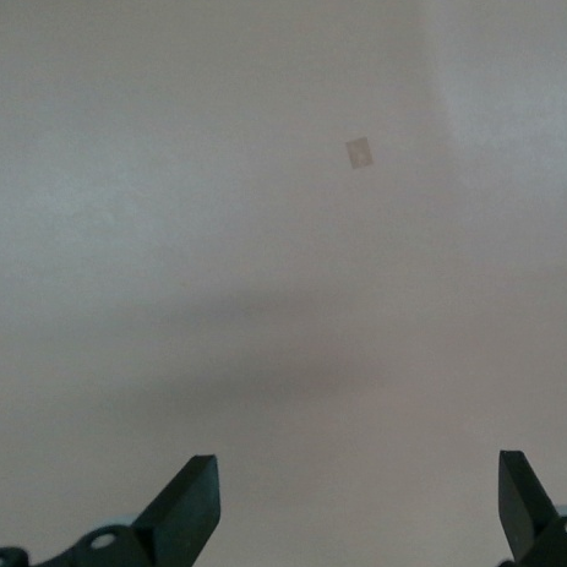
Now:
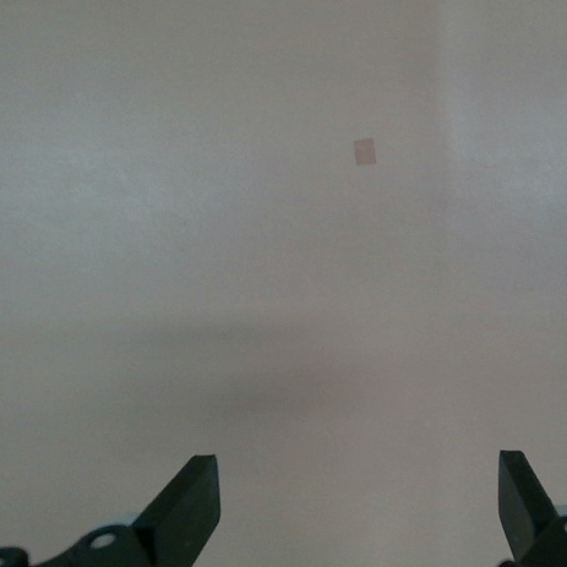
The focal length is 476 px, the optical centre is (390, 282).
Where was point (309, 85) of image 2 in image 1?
[289, 88]
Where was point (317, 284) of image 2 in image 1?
[330, 301]
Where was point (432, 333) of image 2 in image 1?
[458, 335]
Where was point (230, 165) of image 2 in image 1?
[219, 188]
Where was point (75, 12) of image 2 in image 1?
[25, 45]
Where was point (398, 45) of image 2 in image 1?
[380, 31]
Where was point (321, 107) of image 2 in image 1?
[306, 111]
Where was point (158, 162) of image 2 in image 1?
[142, 195]
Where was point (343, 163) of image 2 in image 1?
[338, 168]
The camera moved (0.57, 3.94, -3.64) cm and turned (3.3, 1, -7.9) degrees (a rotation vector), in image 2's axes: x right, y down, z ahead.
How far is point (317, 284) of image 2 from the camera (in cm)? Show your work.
Same point in image 1: (330, 301)
Lens distortion: small
Corrected for the turn = (330, 301) rotated by (-3.3, -1, 7.9) degrees = (317, 319)
Disparity in y = 319 − 284 = 35 px
Pixels from centre = 319 − 282 = 37 px
Depth = (focal length × move down − pixels from centre × move ahead) ÷ disparity = (476 × 3.94 − 37 × (-3.64)) ÷ 35 = (1875.44 − (-134.68)) ÷ 35 = 2010.12 ÷ 35 = 57.4 cm
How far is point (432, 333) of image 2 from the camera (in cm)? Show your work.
Same point in image 1: (458, 335)
Lens distortion: small
Corrected for the turn = (458, 335) rotated by (-3.3, -1, 7.9) degrees = (440, 371)
Disparity in y = 371 − 333 = 38 px
Pixels from centre = 371 − 282 = 89 px
Depth = (focal length × move down − pixels from centre × move ahead) ÷ disparity = (476 × 3.94 − 89 × (-3.64)) ÷ 38 = (1875.44 − (-323.96)) ÷ 38 = 2199.4 ÷ 38 = 57.9 cm
